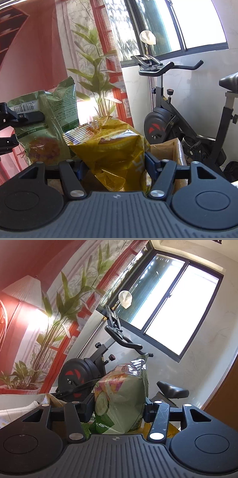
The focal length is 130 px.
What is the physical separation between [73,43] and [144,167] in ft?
3.006

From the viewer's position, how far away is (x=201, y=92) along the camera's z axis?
3.363ft

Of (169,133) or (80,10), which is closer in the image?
(80,10)

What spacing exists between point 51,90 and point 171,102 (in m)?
1.156

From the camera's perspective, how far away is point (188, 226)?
33 millimetres

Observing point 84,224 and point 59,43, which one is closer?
point 84,224

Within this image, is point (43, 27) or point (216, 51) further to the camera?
point (216, 51)

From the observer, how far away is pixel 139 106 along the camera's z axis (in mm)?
1486

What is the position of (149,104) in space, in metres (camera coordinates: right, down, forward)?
(0.350, -0.174, 1.558)

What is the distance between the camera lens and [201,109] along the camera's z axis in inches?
42.34

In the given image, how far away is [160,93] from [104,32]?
2.183 ft

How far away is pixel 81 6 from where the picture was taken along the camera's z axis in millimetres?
730

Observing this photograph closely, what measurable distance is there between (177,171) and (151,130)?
1.304 m

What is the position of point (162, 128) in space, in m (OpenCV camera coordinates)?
(0.390, 0.081, 1.187)

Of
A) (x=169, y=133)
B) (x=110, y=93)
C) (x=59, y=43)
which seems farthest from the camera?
(x=169, y=133)

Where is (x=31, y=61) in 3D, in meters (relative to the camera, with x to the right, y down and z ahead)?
(-0.541, -0.361, 0.670)

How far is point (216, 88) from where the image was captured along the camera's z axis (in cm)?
85.5

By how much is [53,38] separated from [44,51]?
0.379 ft

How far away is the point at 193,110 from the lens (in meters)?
1.177

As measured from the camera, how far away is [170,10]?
1037 millimetres

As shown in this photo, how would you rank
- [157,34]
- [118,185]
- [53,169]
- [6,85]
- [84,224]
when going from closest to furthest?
1. [84,224]
2. [53,169]
3. [118,185]
4. [6,85]
5. [157,34]

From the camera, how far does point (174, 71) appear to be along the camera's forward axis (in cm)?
121.2

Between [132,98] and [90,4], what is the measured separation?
1.006 meters
